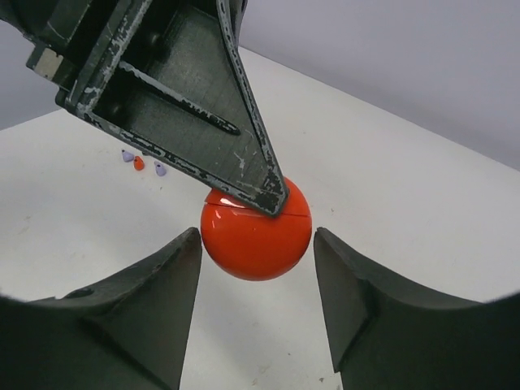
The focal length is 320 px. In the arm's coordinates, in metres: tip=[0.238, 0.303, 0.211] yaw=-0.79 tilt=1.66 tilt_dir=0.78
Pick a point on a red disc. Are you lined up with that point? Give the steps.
Red disc: pixel (253, 245)
Going straight down, the gripper lands at: (258, 234)
Offset right in the image ≈ -0.002 m
Offset up in the image ≈ -0.013 m
Image right, in the arm's axes = (cos(yaw), sin(yaw)) = (cos(-0.79), sin(-0.79)) = (0.704, -0.710)
Image up, in the arm's axes = (-sin(yaw), cos(yaw)) = (0.710, 0.704)
Move = offset right × image right + offset up × image up = -0.002 × (0.704, -0.710) + (-0.013) × (0.710, 0.704) = (-0.011, -0.008) m
Goal = tip + move = (0.238, 0.303) + (-0.011, -0.008) = (0.227, 0.295) m
Length of the move = √((-0.011)² + (-0.008)²) = 0.014 m
Lined up (within 0.02 m)? 0.014 < 0.02, so yes
